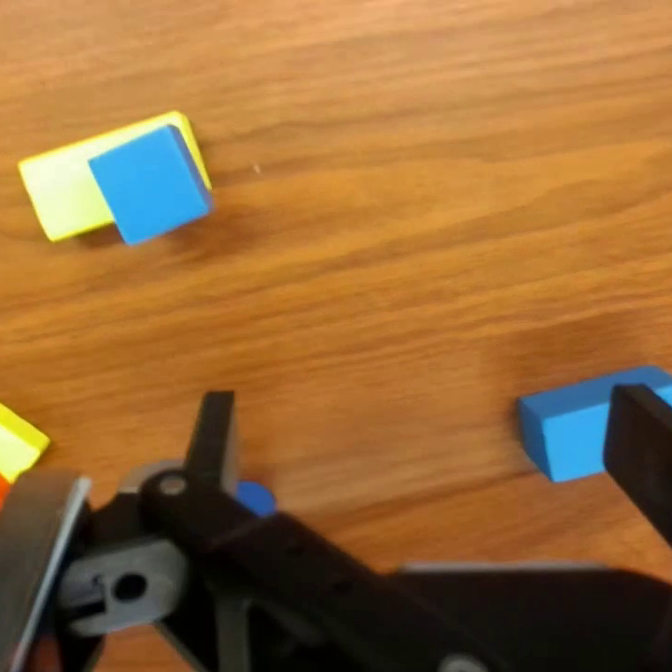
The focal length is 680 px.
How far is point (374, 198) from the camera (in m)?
0.278
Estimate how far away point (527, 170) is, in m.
0.277
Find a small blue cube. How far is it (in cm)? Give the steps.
Location: (145, 174)
Edges: (131, 140), (172, 229)
Span in pixels = √((172 − 131)² + (229 − 140)²) = 98 px
Physical span ≈ 2.9 cm
Depth = focal length × physical span ÷ span in pixels = 680 × 2.9 ÷ 98 = 20.1 cm
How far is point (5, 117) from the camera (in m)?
0.266
